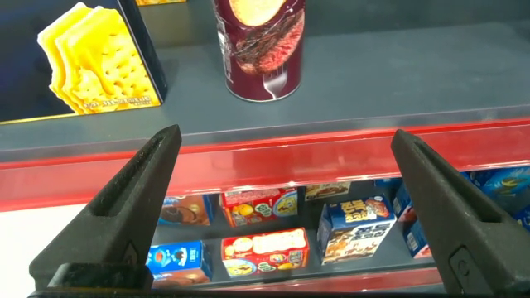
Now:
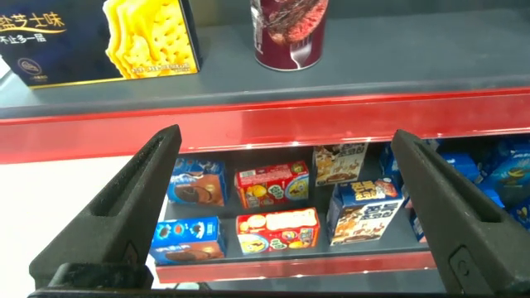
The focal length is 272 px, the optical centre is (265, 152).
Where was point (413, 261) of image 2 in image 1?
[408, 279]
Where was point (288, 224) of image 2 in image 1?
[276, 247]
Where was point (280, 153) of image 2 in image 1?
hidden
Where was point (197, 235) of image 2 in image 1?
[179, 262]
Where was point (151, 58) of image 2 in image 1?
[104, 92]
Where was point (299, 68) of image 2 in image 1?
[275, 98]
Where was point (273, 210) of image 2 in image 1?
[260, 230]
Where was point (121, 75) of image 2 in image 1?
[72, 111]
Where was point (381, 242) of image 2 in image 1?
[374, 260]
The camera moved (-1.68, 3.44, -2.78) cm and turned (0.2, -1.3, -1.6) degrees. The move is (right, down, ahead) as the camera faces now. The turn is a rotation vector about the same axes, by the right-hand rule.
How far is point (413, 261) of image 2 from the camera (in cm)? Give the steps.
In image 1: (408, 279)
Lens distortion: small
Corrected for the turn = (408, 279) rotated by (-0.2, 1.3, 1.6) degrees = (413, 286)
Parallax in y = 286 - 261 = 25 px
Pixels from centre = 286 - 152 = 134 px
Depth = (focal length × move down - pixels from centre × move ahead) / parallax = (272 × 3.44 - 134 × (-2.78)) / 25 = (935.68 - (-372.52)) / 25 = 1308.2 / 25 = 52.3 cm
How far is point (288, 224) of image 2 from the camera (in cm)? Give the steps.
In image 1: (276, 247)
Lens distortion: small
Corrected for the turn = (276, 247) rotated by (-0.2, 1.3, 1.6) degrees = (280, 249)
Parallax in y = 249 - 224 = 25 px
Pixels from centre = 249 - 152 = 97 px
Depth = (focal length × move down - pixels from centre × move ahead) / parallax = (272 × 3.44 - 97 × (-2.78)) / 25 = (935.68 - (-269.66)) / 25 = 1205.34 / 25 = 48.2 cm
